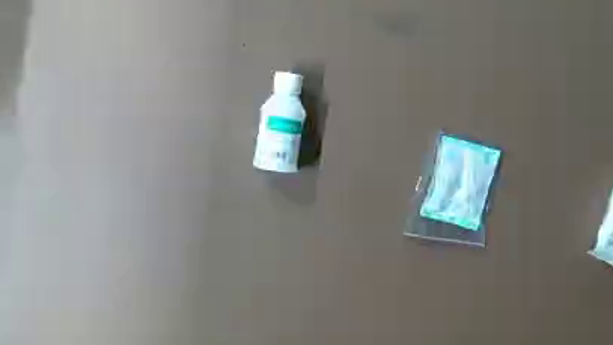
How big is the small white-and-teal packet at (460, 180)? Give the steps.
Actual size ≈ 8.7 cm
Endpoints: (450, 221), (471, 143)
Size in the image = √((471 - 450)² + (221 - 143)²) = 81 px
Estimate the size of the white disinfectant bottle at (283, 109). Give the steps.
Actual size ≈ 9.8 cm
Endpoints: (274, 170), (289, 73)
Size in the image = √((289 - 274)² + (170 - 73)²) = 98 px
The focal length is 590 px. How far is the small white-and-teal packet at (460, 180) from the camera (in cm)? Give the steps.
Depth = focal length × actual size / size in the image = 590 × 8.7 / 81 = 63.4 cm
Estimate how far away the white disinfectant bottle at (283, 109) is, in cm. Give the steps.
Depth = focal length × actual size / size in the image = 590 × 9.8 / 98 = 59.0 cm
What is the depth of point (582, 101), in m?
0.612
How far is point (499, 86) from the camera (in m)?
0.611
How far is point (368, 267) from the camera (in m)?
0.634
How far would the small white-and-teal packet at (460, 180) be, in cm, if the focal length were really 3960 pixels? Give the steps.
Depth = focal length × actual size / size in the image = 3960 × 8.7 / 81 = 425.3 cm
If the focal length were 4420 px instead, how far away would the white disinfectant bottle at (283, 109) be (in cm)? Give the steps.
Depth = focal length × actual size / size in the image = 4420 × 9.8 / 98 = 442.0 cm
